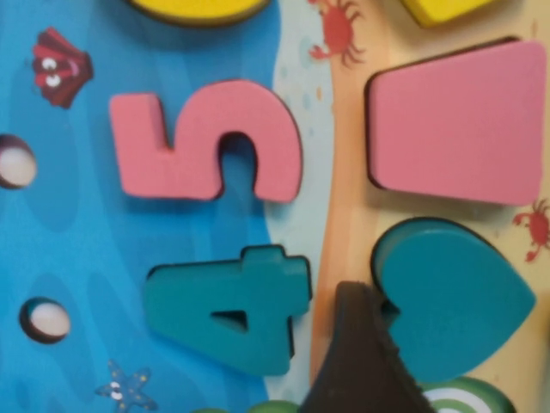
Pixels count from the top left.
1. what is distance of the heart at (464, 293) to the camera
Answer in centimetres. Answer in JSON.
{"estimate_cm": 11.5}
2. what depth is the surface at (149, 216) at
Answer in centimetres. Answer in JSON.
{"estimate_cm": 11.7}
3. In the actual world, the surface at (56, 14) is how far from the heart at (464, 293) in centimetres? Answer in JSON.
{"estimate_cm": 10.4}
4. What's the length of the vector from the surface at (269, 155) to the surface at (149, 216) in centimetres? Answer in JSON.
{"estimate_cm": 3.2}
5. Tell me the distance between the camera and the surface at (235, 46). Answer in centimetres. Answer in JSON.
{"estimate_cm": 10.7}
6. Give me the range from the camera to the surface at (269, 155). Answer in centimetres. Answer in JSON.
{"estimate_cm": 10.6}
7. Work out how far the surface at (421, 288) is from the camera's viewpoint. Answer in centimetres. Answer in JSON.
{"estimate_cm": 11.5}
